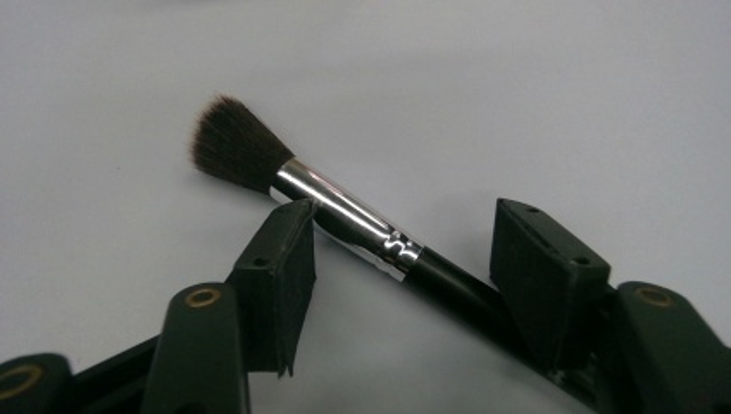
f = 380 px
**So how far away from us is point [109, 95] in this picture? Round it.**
13 centimetres

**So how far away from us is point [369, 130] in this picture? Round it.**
13 centimetres

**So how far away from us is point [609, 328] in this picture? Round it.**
6 centimetres

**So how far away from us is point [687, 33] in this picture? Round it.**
15 centimetres

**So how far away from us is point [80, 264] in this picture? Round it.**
11 centimetres

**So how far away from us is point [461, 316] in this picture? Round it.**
10 centimetres

